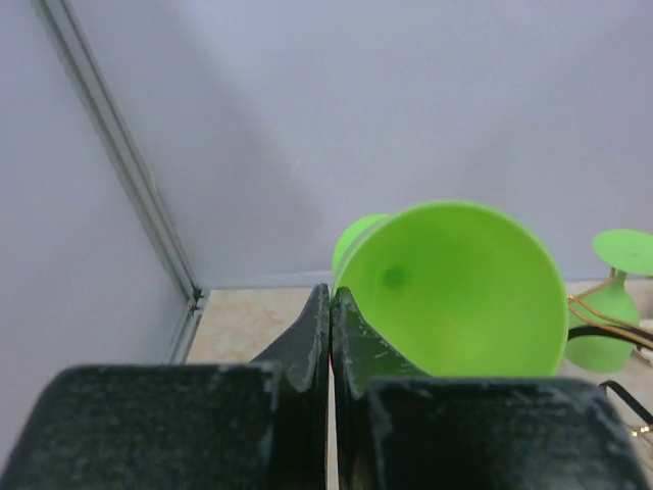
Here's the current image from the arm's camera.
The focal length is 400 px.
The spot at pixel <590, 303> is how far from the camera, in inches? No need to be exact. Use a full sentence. Along the camera's viewing axis, the spot at pixel <590, 303> is 18 in out.
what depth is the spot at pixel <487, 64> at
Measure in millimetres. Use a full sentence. From the lens, the spot at pixel <487, 64> is about 517 mm away.
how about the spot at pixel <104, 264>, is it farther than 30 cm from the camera yes
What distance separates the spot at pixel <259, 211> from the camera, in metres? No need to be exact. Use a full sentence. In camera coordinates, the spot at pixel <259, 211> has a depth of 0.70 m.
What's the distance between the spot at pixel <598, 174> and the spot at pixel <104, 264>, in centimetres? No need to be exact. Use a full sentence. Taking depth into account, the spot at pixel <598, 174> and the spot at pixel <104, 264> are 76 cm apart.
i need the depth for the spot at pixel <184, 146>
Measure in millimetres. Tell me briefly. The spot at pixel <184, 146> sits 617 mm from the camera.
